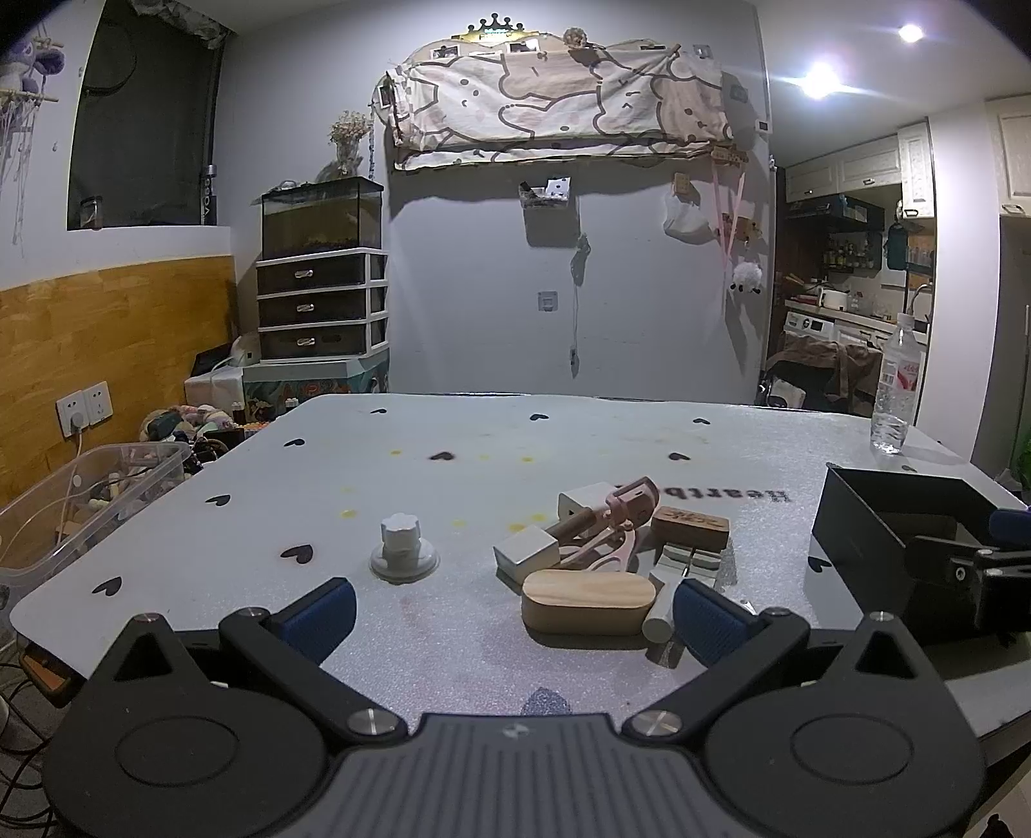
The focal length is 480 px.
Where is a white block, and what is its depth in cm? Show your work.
Pixel: (528, 551)
Opposite edges: (500, 568), (555, 539)
Apparent size = √((555 − 500)² + (568 − 539)²) = 62 px
True size ≈ 4.5 cm
Distance from the camera = focal length × true size ÷ apparent size = 480 × 4.5 ÷ 62 = 34.8 cm
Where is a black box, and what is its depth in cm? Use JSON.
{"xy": [871, 516], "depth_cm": 28.6}
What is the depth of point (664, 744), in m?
0.06
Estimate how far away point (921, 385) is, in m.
1.56
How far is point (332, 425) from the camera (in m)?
0.67
